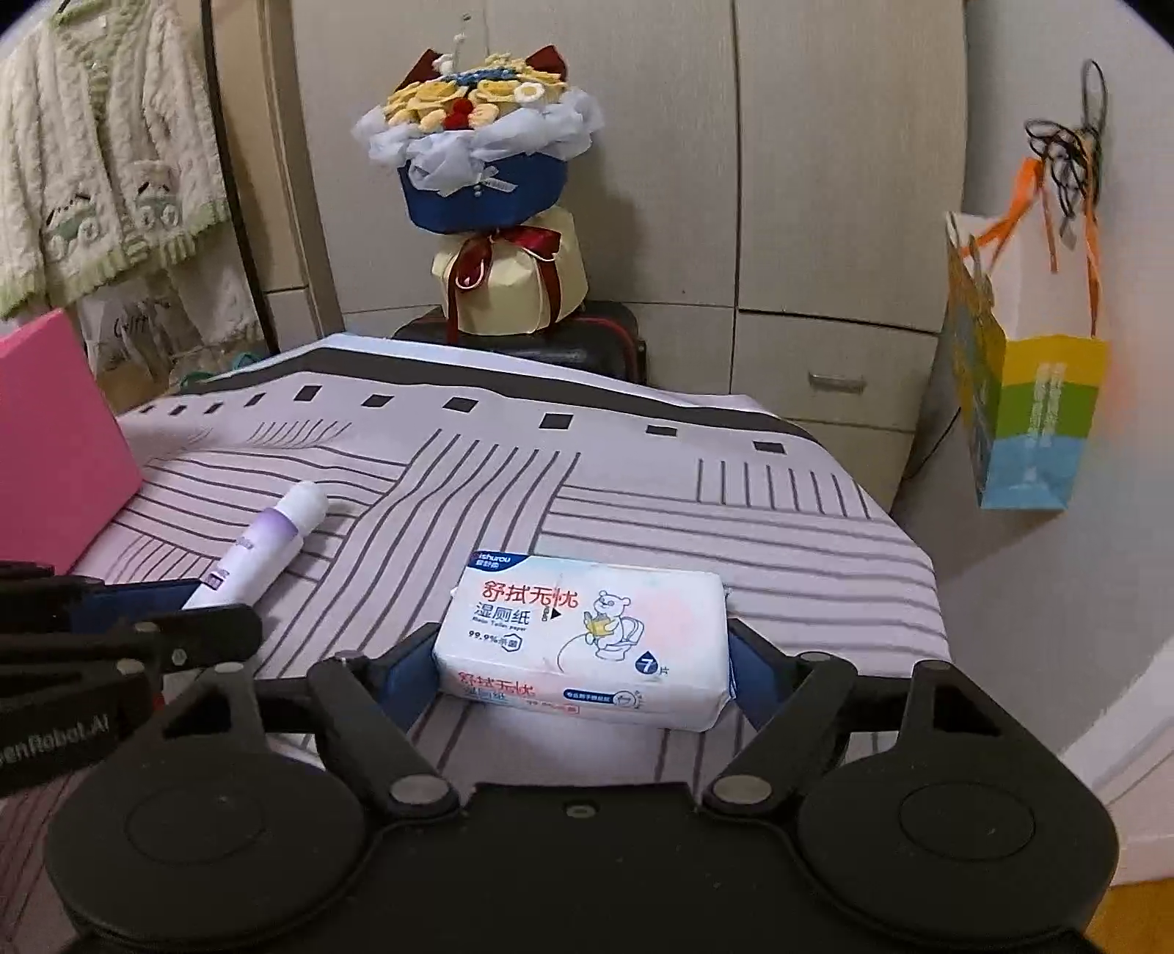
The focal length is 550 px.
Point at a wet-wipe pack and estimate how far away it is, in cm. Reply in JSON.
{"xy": [544, 634], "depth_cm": 13.3}
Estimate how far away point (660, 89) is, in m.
0.589
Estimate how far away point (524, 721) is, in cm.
13.4
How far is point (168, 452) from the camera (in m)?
0.271
